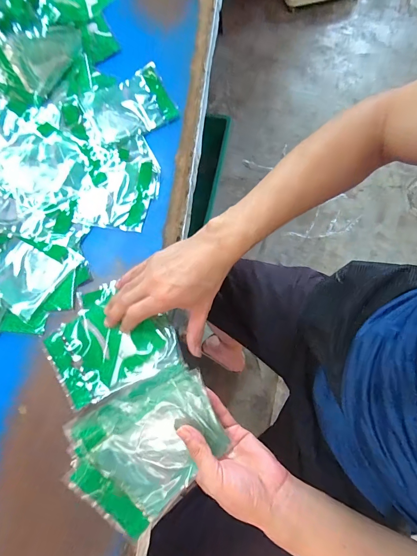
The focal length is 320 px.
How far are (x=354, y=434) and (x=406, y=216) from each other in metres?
1.05

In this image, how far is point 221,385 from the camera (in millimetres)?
1024

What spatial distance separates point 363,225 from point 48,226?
1.12 m

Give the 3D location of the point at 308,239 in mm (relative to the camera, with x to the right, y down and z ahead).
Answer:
(370, -141, 1162)

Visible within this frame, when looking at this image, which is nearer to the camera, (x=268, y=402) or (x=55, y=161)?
(x=55, y=161)

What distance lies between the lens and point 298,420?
0.51 m

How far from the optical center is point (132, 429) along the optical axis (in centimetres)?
33.0

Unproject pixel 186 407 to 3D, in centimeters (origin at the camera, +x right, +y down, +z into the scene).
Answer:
(-2.4, 14.1, 34.3)

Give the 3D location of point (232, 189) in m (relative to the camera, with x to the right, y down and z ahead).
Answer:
(0.098, -0.363, 1.289)

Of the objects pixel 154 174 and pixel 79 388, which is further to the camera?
pixel 154 174

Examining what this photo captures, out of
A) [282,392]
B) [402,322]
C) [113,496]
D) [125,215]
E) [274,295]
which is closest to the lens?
[113,496]

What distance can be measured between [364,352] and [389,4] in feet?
6.17

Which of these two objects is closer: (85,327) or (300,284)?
(85,327)

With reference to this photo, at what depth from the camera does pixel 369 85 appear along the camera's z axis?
1366mm

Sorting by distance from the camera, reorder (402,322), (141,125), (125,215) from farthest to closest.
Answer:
1. (141,125)
2. (125,215)
3. (402,322)

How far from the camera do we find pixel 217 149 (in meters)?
1.01

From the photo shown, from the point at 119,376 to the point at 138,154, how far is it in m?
0.32

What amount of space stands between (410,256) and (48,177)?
3.594 ft

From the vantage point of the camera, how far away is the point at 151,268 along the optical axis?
0.36 m

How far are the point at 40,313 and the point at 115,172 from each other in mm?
226

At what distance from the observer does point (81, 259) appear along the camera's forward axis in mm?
434

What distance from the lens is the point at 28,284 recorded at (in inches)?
16.82

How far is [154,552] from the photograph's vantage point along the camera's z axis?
0.55 metres
